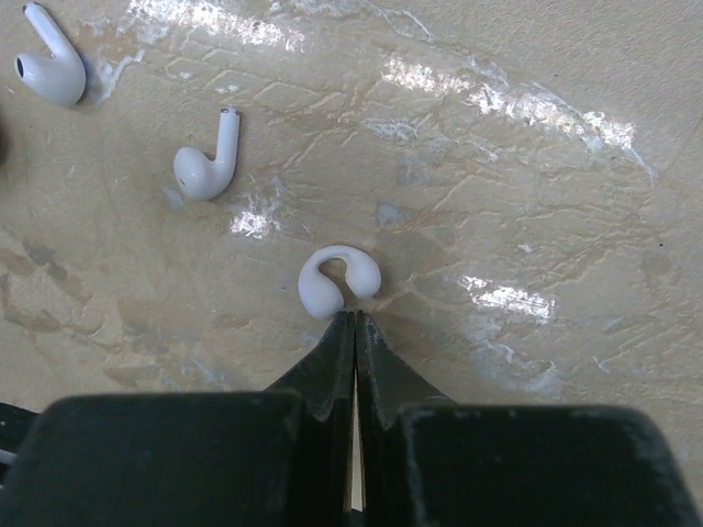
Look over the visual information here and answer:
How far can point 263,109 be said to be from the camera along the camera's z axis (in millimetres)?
141

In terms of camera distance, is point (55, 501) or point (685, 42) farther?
point (685, 42)

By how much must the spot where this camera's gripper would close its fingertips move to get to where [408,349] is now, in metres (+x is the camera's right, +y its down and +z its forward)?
(0.019, 0.011, 0.008)

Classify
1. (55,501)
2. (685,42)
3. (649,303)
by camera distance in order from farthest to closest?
(649,303) → (685,42) → (55,501)

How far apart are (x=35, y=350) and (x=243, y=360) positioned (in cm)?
8.9

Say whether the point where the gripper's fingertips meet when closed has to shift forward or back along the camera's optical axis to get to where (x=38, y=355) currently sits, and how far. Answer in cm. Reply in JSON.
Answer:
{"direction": "forward", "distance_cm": 2.7}

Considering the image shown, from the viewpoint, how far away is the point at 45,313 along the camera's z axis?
170mm

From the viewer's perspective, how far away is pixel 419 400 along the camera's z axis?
3.16 inches

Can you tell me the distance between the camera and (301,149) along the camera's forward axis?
143 mm

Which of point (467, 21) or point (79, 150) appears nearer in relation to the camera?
point (467, 21)

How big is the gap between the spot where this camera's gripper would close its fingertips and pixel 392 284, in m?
0.018

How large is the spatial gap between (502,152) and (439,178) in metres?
0.021

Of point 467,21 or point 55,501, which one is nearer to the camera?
point 55,501

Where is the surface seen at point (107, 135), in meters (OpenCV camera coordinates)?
(-0.088, -0.047, 0.149)

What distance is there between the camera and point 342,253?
5.84 inches

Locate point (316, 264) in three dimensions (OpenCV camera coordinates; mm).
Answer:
(-15, -2, 150)

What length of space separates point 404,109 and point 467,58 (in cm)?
2.4

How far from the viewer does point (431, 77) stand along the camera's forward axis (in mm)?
133

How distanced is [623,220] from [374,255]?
0.081m

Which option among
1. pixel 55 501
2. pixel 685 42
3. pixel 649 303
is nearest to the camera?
pixel 55 501

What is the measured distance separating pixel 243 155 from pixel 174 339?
0.077 meters

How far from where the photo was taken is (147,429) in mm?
32

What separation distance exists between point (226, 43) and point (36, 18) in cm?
6.0

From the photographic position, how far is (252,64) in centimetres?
13.7

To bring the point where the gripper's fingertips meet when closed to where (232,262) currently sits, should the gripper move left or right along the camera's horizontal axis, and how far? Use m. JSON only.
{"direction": "left", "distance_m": 0.045}

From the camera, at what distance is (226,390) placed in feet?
0.560

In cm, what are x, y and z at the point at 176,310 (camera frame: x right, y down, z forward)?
(-7.0, 1.5, 16.3)
